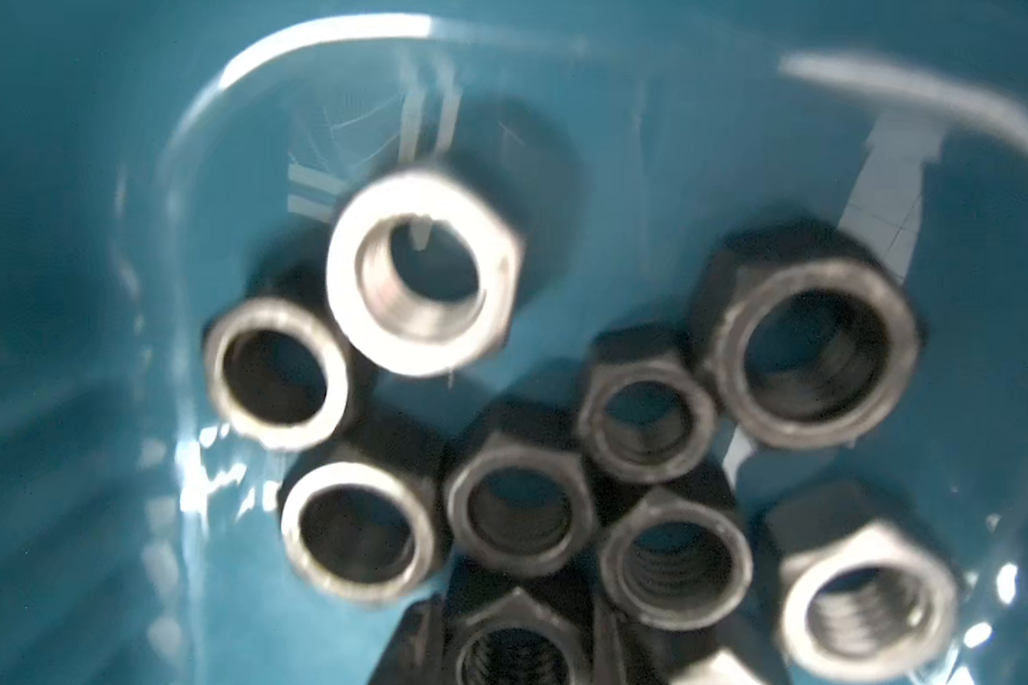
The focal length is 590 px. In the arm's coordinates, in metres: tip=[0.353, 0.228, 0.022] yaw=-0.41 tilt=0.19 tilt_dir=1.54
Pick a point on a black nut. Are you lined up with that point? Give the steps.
Black nut: pixel (516, 666)
Going straight down, the gripper lands at: (528, 631)
Offset right in the picture ≈ -0.001 m
Offset up in the picture ≈ 0.000 m
Picture right, in the arm's axes = (cos(yaw), sin(yaw)) = (cos(-0.41), sin(-0.41)) = (0.917, -0.399)
Picture up, in the arm's axes = (-sin(yaw), cos(yaw)) = (0.399, 0.917)
Move = offset right · picture right + offset up · picture up = -0.001 · (0.917, -0.399) + 0.000 · (0.399, 0.917) = (-0.001, 0.000) m
Target = tip + move = (0.353, 0.228) + (-0.001, 0.000) = (0.352, 0.228) m
Length of the move = √((-0.001)² + 0.000²) = 0.001 m
Lined up (within 0.02 m)? 0.001 < 0.02, so yes
